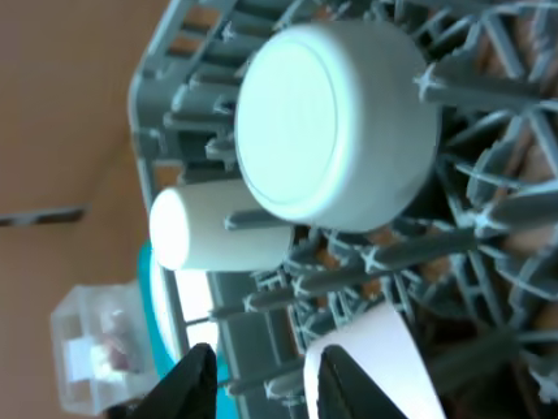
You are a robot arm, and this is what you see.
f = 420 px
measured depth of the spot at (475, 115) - 21.2 cm
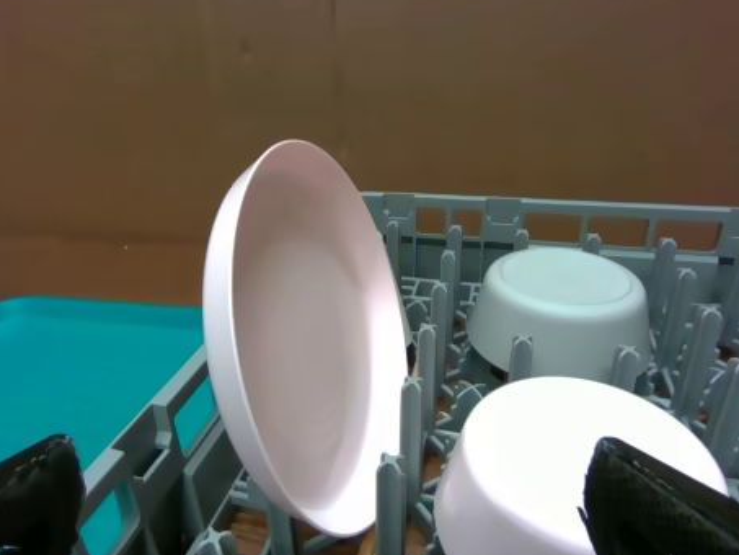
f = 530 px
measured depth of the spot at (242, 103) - 57.9 cm
